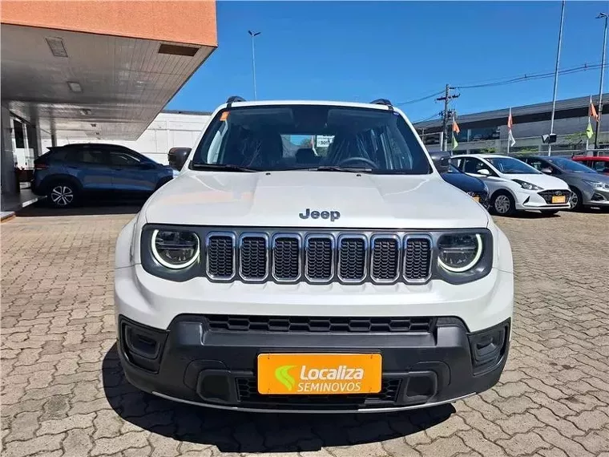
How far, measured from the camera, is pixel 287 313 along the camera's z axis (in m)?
1.81

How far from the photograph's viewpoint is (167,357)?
1830 mm

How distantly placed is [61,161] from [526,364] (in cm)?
1197

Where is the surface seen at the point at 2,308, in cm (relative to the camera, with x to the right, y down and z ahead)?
(-292, 77, 412)

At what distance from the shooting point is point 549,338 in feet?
11.6

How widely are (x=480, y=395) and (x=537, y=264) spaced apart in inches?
165

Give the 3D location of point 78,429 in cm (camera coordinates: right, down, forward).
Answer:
(-120, 106, 225)

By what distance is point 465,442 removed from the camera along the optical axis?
2189mm

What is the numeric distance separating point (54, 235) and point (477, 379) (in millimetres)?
8197

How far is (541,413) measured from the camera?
8.08 ft

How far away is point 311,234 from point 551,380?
2.12 m

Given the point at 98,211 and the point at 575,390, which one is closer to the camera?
the point at 575,390

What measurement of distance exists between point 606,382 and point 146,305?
2.96 meters

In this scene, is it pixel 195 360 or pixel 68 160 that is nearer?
pixel 195 360

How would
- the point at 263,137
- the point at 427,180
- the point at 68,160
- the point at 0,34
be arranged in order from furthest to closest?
the point at 68,160
the point at 0,34
the point at 263,137
the point at 427,180

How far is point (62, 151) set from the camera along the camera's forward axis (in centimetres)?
1148

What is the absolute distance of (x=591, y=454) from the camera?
2109 mm

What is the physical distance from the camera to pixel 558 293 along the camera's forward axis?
4.74 meters

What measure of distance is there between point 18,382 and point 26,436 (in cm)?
68

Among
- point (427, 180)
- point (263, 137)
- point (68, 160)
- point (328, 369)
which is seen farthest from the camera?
point (68, 160)

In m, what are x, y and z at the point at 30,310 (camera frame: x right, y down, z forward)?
(-2.59, 0.78, 4.03)

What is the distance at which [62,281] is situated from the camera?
5.02 metres

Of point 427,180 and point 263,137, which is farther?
point 263,137
